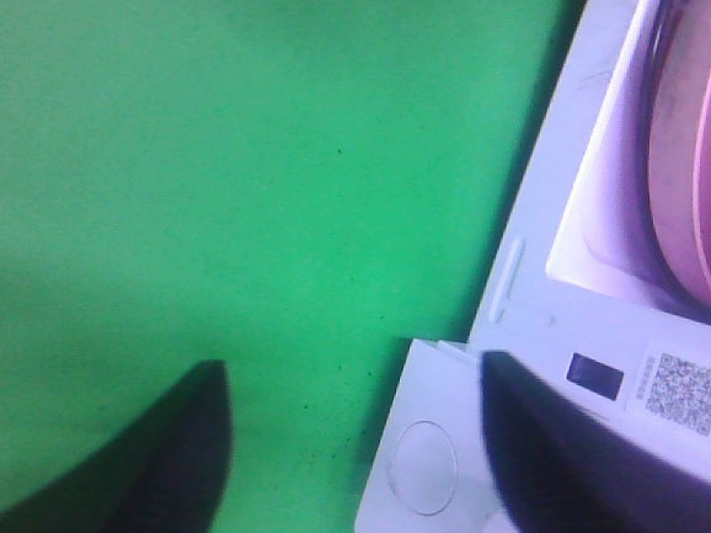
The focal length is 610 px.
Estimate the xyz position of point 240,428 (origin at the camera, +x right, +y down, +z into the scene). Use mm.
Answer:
(-46, 64, 247)

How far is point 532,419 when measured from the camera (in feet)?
0.313

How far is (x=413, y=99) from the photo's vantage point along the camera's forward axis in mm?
258

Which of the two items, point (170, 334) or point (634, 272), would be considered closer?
point (170, 334)

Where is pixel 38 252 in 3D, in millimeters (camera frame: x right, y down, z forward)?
(-94, -4, 183)

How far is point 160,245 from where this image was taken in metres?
0.208

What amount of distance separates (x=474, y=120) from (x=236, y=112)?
0.121 m

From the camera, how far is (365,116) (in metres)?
0.245

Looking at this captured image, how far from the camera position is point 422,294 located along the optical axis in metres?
0.288

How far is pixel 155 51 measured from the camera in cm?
19.1

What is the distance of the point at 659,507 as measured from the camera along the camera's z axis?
0.242 ft

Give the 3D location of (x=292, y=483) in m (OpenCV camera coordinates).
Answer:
(-0.027, 0.093, 0.269)

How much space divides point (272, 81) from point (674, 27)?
179 millimetres

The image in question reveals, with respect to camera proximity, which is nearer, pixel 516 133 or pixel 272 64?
pixel 272 64

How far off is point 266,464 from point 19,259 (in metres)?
0.131

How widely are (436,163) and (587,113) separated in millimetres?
71

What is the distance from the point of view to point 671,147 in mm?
260

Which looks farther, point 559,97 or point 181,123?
point 559,97

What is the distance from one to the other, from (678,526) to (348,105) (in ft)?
0.646

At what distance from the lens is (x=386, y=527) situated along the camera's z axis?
0.248m

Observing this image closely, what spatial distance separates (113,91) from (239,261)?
0.239 ft
